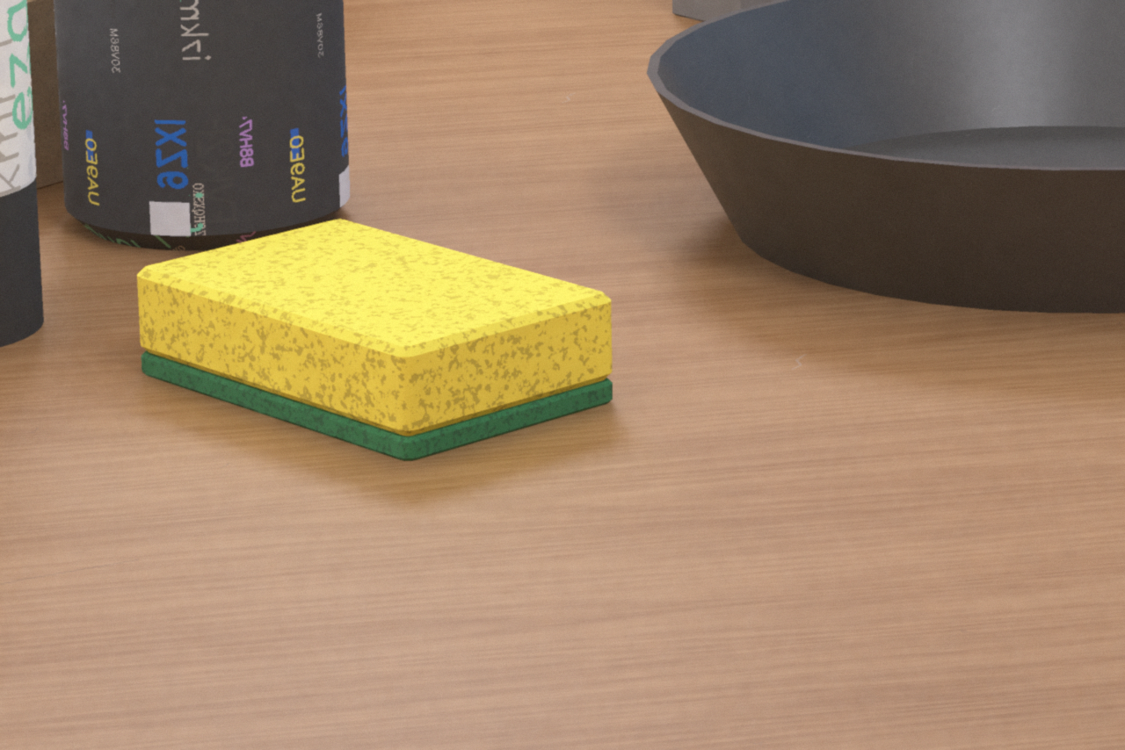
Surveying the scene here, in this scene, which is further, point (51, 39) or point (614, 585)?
point (51, 39)

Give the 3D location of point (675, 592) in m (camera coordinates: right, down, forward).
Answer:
(0.025, 0.048, 1.002)

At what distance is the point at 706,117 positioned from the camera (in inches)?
48.38

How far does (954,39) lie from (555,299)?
0.301m

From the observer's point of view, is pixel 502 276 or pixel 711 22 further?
pixel 711 22

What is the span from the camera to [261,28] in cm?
126.0

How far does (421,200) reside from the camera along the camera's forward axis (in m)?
1.327

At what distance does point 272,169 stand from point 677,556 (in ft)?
0.942

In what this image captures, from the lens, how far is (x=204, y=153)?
1.265 m

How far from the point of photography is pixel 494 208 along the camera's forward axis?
51.86 inches

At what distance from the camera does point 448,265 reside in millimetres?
1154

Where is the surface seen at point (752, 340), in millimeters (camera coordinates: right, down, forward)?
(49, -9, 1185)

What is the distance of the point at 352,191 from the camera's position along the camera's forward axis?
1340mm

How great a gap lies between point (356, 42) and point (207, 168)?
26.7cm

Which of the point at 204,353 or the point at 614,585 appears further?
the point at 204,353

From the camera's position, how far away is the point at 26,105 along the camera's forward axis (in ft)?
3.903

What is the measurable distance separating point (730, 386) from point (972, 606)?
170 mm

